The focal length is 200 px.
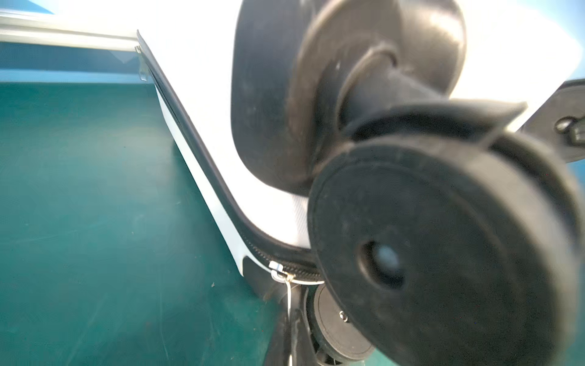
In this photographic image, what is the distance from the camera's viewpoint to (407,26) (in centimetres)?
6.0

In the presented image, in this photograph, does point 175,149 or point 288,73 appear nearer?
point 288,73

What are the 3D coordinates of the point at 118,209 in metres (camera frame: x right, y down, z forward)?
(-0.180, 0.015, 0.216)

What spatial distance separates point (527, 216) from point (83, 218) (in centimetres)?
29.8

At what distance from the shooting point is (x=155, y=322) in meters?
0.16

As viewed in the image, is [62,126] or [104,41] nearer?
[62,126]

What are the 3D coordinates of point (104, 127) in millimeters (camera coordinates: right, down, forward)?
(-262, -88, 289)

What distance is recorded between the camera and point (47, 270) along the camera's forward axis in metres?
0.17

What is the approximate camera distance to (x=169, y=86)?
0.15 meters

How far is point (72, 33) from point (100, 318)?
39.1 centimetres

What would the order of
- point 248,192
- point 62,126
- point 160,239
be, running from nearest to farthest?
point 248,192, point 160,239, point 62,126

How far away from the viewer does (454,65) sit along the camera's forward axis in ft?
0.23

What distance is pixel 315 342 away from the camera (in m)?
0.15

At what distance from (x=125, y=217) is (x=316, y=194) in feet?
0.75

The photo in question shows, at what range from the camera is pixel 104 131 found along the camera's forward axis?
28.5 cm

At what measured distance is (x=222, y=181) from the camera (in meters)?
0.12

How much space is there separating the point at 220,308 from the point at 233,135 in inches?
6.01
